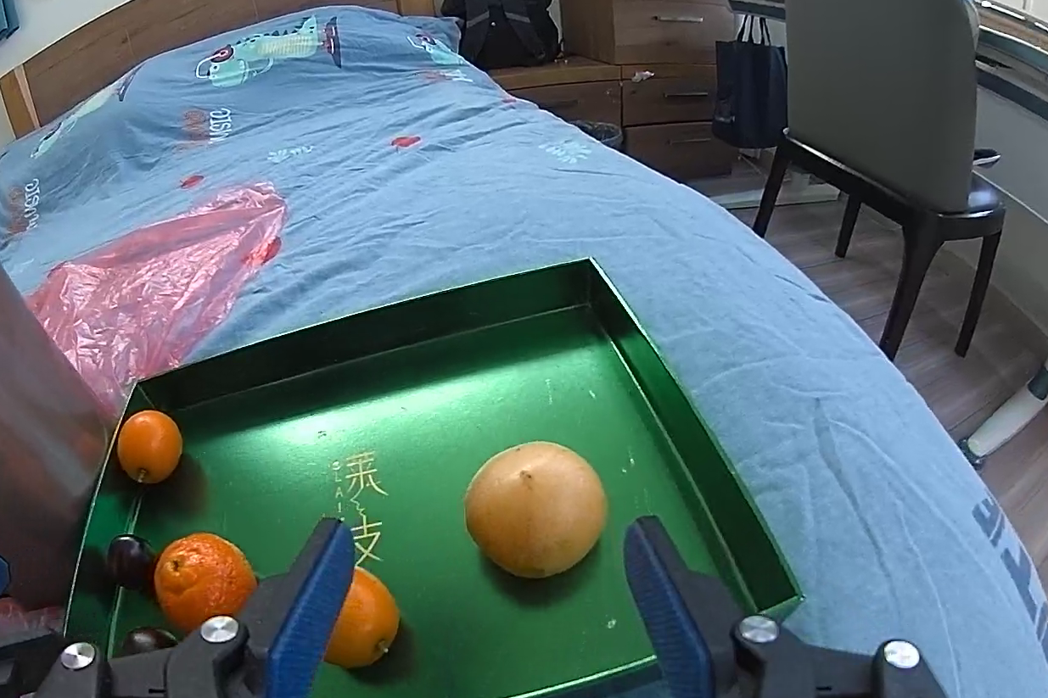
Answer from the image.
Operator: Poking the pale yellow-brown round fruit near column 535, row 503 so it drifts away from the small orange near column 204, row 576: left or right side, as the camera sees it?
Robot: Left.
Operator: Were the wrist camera rolled upside down about its lens axis, would the small orange near column 204, row 576 show up to the left or right of the pale yellow-brown round fruit near column 535, row 503?
Robot: Right.
